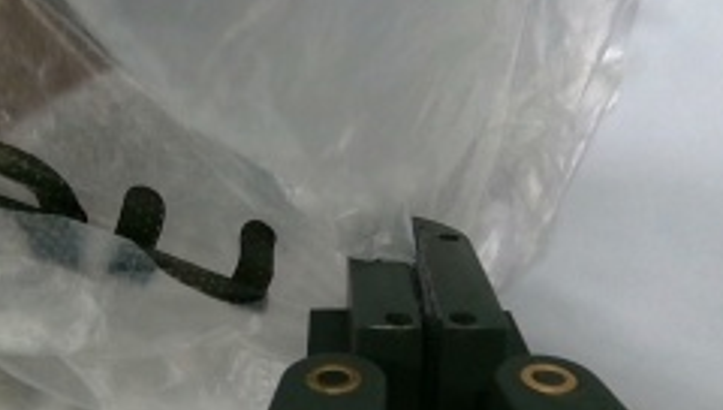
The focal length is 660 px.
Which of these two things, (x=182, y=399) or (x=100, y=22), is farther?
(x=100, y=22)

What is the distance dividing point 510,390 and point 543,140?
0.063 m

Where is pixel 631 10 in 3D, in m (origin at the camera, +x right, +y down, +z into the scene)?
(0.052, -0.037, 0.130)

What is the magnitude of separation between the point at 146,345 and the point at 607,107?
3.69 inches

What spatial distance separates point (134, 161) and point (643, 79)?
101mm

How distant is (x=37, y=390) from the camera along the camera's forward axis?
0.115 metres

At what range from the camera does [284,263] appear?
120 millimetres

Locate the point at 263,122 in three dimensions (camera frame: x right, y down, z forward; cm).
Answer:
(-2.0, -1.7, 13.3)

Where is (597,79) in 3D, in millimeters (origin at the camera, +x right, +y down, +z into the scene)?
(43, -23, 123)

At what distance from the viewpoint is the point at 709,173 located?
4.87 inches

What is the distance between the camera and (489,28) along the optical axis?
136mm

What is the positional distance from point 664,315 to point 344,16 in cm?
8.6

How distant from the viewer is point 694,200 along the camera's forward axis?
0.399 ft

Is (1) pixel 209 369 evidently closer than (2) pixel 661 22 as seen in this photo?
Yes

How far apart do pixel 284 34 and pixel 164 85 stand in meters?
0.028

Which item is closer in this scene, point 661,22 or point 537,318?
point 537,318

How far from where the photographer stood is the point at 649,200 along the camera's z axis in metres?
0.123

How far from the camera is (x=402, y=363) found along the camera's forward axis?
3.10 inches

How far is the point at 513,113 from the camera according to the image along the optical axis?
12.5 cm

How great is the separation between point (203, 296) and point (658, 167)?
0.290ft

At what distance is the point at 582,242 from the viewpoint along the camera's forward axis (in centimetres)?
12.0
